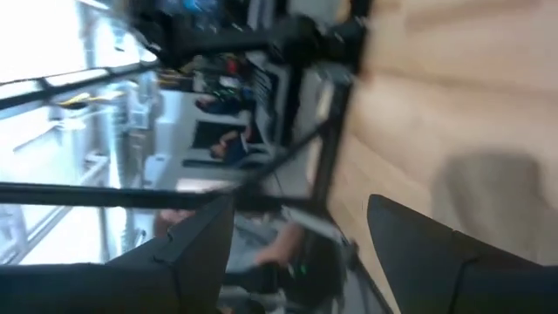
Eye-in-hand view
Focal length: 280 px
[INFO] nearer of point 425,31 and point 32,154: point 425,31
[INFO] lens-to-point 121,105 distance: 451 cm
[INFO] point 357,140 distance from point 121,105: 482 cm
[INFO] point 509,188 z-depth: 27 cm
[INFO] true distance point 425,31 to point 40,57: 363 cm
